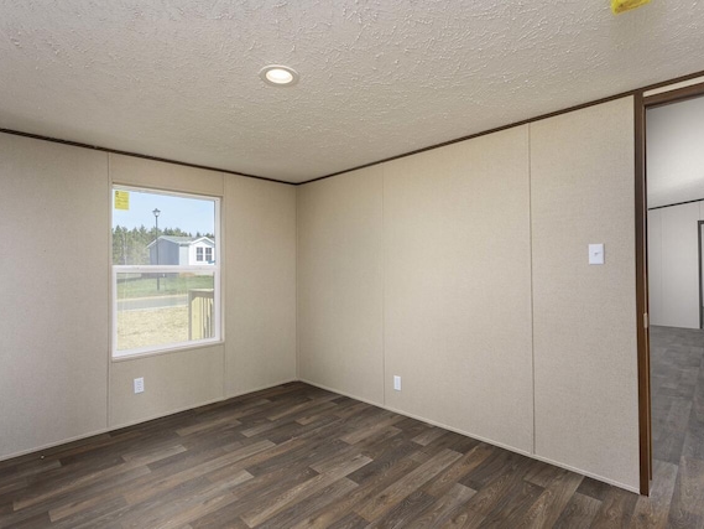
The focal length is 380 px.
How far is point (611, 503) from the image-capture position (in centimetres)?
214

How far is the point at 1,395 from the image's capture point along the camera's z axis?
2701 mm

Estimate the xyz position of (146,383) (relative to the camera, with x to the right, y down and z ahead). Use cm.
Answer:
(-183, 105, 340)

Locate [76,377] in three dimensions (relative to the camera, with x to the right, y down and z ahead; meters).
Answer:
(-2.17, 0.88, 3.00)

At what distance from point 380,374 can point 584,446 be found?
1.76m

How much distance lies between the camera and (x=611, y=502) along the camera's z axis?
7.06ft

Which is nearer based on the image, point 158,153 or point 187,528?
point 187,528

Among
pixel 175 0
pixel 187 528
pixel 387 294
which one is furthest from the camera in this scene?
pixel 387 294

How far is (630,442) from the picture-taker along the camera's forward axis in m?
2.26

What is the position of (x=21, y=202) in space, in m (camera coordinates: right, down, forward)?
(-2.42, -0.45, 2.80)

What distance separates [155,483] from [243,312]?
1.89 m

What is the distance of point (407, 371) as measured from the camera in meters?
3.45

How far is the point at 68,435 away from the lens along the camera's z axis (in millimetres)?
2970

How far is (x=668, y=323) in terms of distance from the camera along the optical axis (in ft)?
26.9

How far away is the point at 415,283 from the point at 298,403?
1695 mm

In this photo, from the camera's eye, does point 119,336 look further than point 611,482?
Yes

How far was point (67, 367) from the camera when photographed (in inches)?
117

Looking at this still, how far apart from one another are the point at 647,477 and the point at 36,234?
4354 mm

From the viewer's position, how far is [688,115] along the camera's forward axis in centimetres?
289

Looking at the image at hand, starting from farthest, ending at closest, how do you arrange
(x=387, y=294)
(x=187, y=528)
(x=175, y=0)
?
(x=387, y=294) > (x=187, y=528) > (x=175, y=0)

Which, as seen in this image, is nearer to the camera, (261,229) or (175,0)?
(175,0)

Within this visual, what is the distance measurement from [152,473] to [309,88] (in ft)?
8.62

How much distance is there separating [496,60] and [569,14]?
14.9 inches
